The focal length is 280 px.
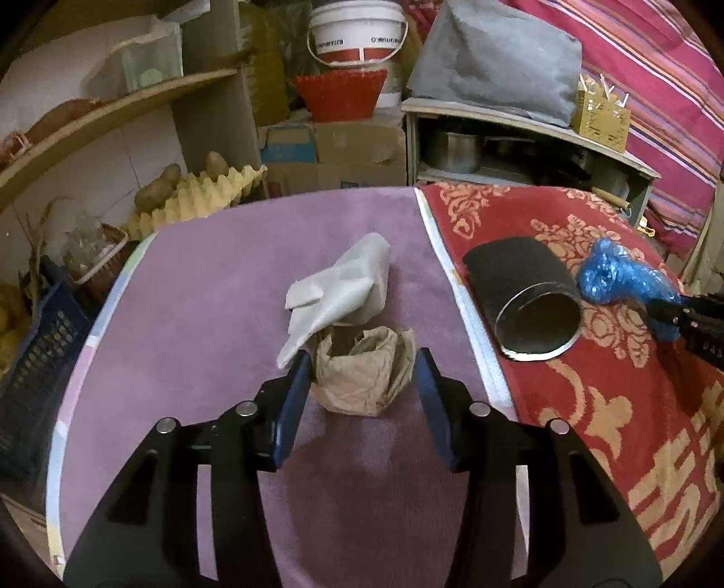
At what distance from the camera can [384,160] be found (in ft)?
1.76

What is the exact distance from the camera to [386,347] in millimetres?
122

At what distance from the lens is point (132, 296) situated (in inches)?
8.76

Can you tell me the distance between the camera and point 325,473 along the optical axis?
0.12 metres

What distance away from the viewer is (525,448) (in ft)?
0.20

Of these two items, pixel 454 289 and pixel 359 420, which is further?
pixel 454 289

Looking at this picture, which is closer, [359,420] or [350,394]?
[350,394]

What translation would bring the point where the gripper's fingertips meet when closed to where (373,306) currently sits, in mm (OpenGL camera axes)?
(6, 25, -12)

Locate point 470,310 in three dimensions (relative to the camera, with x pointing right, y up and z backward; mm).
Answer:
(77, -15, -187)

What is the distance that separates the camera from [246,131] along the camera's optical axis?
54.1 centimetres

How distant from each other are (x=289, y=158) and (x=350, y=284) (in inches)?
22.43

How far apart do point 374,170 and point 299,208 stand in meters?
0.33

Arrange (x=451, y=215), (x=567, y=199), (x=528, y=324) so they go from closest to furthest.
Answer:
1. (x=528, y=324)
2. (x=451, y=215)
3. (x=567, y=199)

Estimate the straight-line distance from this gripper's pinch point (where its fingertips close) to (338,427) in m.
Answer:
0.04

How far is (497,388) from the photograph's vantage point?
14.4cm

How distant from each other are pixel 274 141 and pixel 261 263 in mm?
484

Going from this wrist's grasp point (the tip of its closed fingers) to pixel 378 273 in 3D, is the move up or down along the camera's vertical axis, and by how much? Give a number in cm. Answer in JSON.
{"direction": "up", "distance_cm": 4.3}

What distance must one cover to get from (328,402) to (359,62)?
2.768 ft

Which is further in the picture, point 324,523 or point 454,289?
point 454,289

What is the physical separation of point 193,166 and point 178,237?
20.24 inches

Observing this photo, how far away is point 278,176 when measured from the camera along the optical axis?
2.064 ft

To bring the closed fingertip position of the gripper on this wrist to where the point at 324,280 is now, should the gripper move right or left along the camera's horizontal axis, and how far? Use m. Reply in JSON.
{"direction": "left", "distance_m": 0.021}

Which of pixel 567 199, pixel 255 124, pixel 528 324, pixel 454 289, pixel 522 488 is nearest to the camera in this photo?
pixel 522 488

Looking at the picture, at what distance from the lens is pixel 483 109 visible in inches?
22.45

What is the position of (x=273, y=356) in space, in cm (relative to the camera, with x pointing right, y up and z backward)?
(-5.7, -4.4, -17.1)

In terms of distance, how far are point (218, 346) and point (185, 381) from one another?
36mm

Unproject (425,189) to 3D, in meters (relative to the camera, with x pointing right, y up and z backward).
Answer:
(0.072, 0.112, -0.298)
